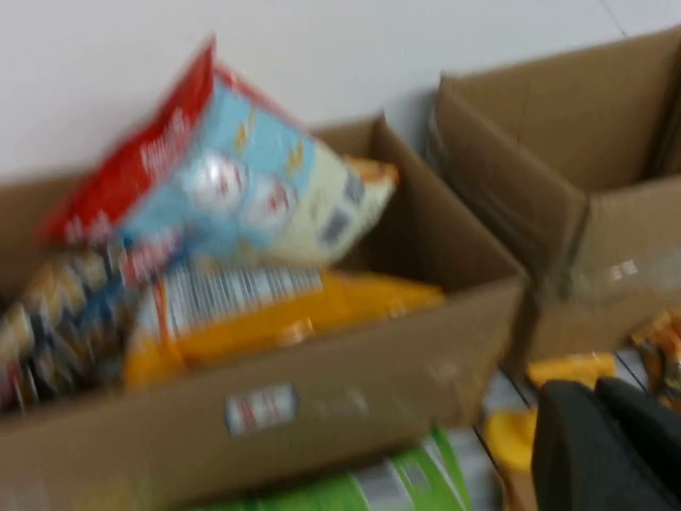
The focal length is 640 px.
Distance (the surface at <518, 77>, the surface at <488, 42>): 4 centimetres
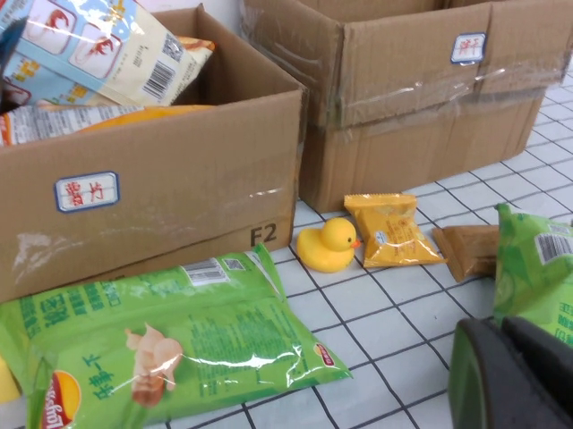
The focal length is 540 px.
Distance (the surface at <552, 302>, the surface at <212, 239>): 24 centimetres
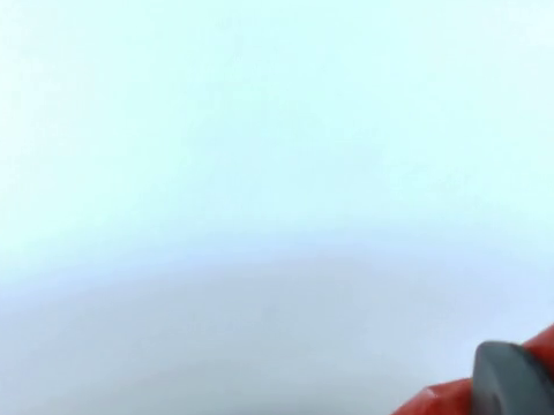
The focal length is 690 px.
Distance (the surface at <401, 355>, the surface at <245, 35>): 13 centimetres
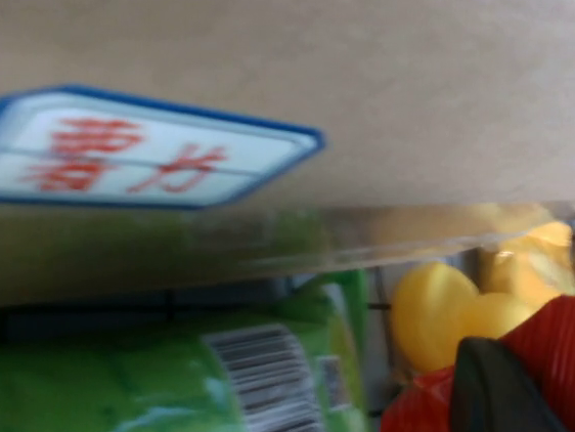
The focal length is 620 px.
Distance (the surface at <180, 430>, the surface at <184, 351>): 2 centimetres
